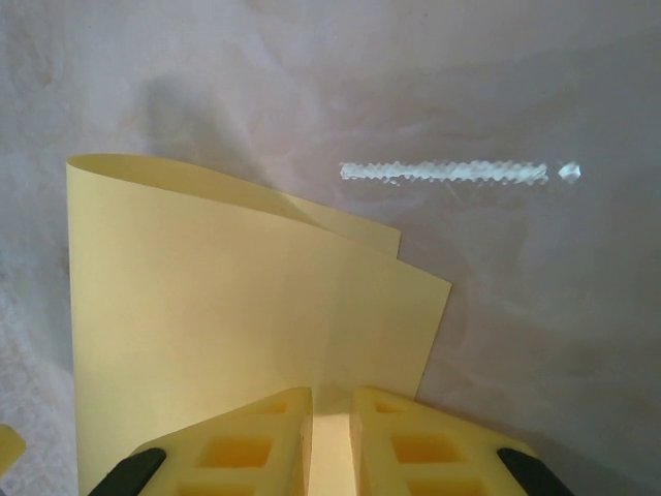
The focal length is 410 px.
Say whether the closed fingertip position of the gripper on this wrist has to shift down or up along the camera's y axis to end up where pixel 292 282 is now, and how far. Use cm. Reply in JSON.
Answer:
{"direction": "up", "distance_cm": 2.9}

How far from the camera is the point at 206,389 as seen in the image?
0.337 ft

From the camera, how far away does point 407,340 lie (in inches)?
3.10

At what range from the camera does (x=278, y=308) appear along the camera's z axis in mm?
89

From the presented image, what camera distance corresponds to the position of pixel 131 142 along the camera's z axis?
0.118 m

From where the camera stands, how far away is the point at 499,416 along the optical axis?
73 mm

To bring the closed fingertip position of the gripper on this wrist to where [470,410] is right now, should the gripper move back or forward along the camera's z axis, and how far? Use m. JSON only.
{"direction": "back", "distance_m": 0.017}

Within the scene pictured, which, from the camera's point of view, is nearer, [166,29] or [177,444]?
[177,444]

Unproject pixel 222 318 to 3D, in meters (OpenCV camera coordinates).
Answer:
(-0.025, 0.016, 0.095)

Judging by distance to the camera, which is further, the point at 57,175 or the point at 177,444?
the point at 57,175

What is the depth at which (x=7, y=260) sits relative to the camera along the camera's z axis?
213 mm

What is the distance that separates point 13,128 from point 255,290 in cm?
14.8

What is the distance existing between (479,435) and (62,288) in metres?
0.182

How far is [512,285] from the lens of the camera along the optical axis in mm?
66

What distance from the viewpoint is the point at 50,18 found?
12.7cm

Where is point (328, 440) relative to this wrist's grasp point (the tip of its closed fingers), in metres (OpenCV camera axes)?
(-0.001, 0.009, 0.001)

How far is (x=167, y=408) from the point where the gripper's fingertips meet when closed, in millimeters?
48

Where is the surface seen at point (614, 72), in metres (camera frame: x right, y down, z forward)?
(0.037, -0.023, 0.052)

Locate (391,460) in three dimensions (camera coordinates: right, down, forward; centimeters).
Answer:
(0.9, 3.1, 6.1)

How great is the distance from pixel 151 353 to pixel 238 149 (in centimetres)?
5.8

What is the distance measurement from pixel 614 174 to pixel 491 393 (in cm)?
4.1

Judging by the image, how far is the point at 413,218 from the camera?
0.073 m

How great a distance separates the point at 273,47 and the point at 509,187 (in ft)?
0.175

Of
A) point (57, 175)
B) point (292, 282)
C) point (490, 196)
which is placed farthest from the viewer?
point (57, 175)

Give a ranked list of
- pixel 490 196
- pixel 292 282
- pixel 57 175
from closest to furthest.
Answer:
pixel 490 196, pixel 292 282, pixel 57 175

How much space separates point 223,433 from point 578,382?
0.059 meters
